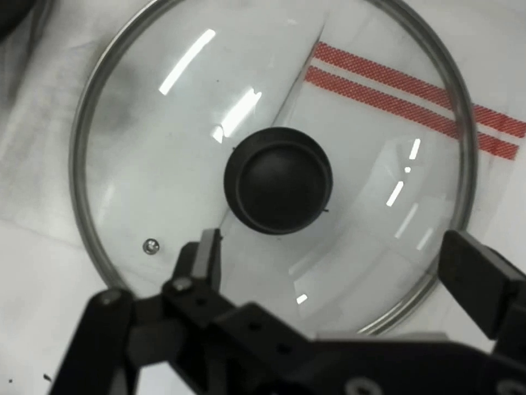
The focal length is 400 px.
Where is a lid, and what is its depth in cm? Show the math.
Position in the image: (341, 130)
Opposite edges: (70, 166), (475, 166)
Apparent span = 475 − 70 = 405 px
Real span ≈ 25.3 cm
Distance from the camera = focal length × real span ÷ apparent span = 400 × 25.3 ÷ 405 = 25.0 cm
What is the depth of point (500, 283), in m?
0.126
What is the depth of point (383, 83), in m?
0.247
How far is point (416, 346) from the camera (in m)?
0.095
